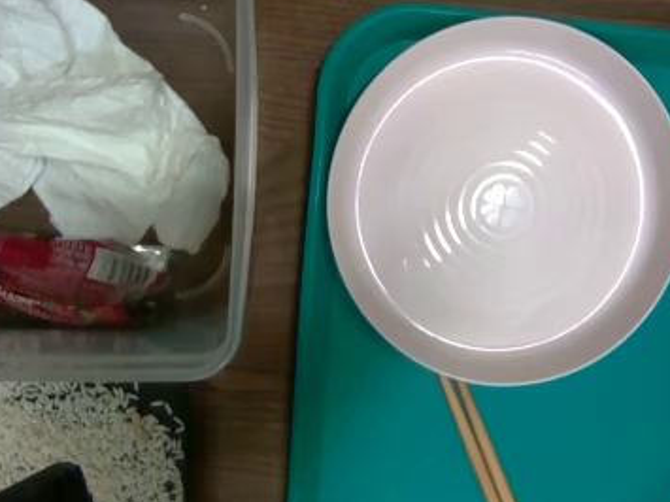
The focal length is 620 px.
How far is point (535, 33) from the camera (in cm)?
30.5
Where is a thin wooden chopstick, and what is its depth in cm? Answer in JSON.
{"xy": [450, 393], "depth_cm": 33.9}
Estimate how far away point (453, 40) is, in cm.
30.3
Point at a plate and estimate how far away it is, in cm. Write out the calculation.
Pixel: (508, 184)
Edge pixels: (508, 17), (508, 384)
Apparent size = 384 − 17 = 367 px
Real size ≈ 18.6 cm
Depth = focal length × real size / apparent size = 620 × 18.6 / 367 = 31.4 cm
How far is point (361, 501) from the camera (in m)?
0.34
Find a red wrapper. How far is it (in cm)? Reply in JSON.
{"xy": [68, 280], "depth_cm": 30.2}
